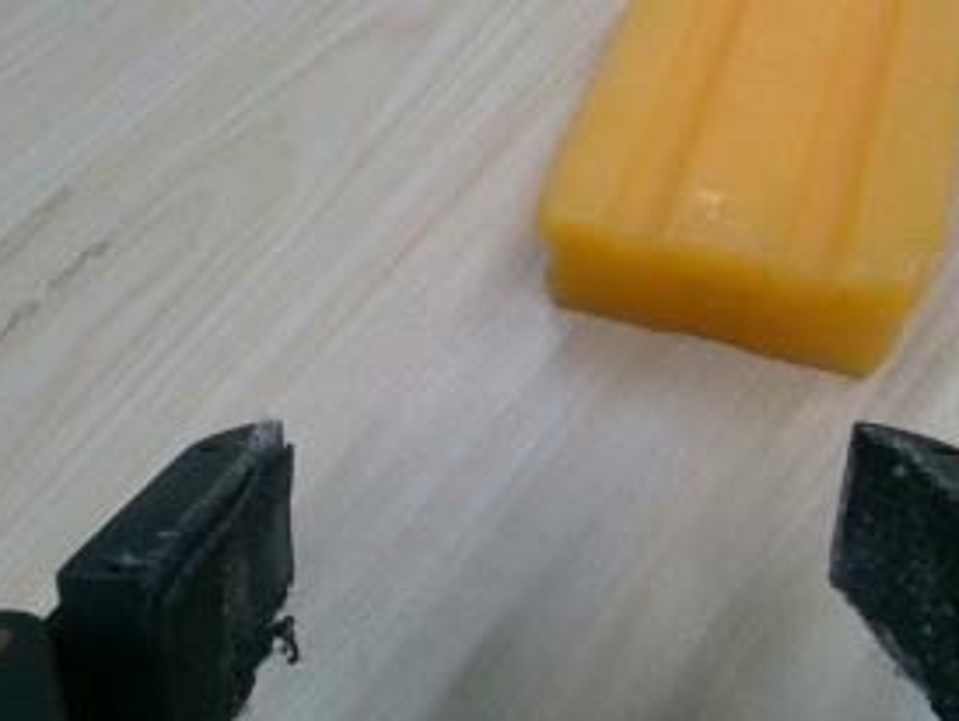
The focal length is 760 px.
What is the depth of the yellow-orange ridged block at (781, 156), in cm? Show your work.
True span ~ 6.9 cm
Edges: (579, 110), (951, 195)
Span in pixels = sqrt((951 - 579)**2 + (195 - 110)**2) = 382 px
Distance = focal length * true span / span in pixels = 760 * 6.9 / 382 = 13.7 cm
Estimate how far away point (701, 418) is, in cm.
15.2
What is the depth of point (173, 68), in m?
0.23
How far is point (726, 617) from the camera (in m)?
0.14
